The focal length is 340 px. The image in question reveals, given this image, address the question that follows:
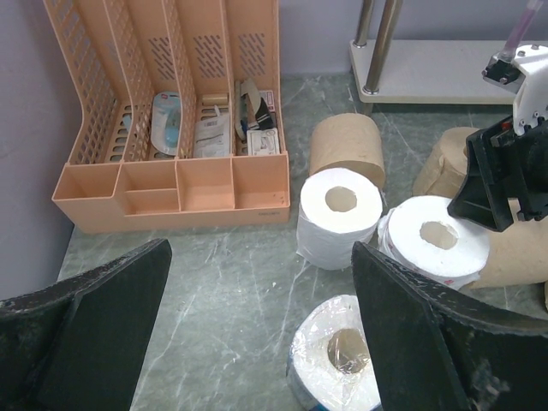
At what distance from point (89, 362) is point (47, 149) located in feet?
1.74

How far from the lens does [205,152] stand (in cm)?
59.7

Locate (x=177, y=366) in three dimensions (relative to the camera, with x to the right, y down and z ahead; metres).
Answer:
(-0.118, 0.196, 0.411)

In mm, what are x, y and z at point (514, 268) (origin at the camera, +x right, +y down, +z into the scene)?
(289, 73, 397)

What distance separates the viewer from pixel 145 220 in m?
0.50

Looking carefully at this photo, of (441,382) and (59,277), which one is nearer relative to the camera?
(441,382)

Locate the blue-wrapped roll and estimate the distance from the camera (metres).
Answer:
(338, 360), 0.312 metres

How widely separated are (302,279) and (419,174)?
0.845 ft

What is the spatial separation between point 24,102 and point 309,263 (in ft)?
1.52

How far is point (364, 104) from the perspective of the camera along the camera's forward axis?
0.65m

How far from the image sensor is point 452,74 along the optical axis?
0.65 metres

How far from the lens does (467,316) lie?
0.215 ft

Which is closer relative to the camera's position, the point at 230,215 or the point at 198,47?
the point at 230,215

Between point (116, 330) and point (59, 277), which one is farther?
point (59, 277)

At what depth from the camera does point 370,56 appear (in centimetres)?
68.8

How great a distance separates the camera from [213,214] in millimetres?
499

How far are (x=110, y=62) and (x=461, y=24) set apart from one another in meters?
0.74

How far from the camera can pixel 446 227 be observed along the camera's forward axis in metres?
0.39
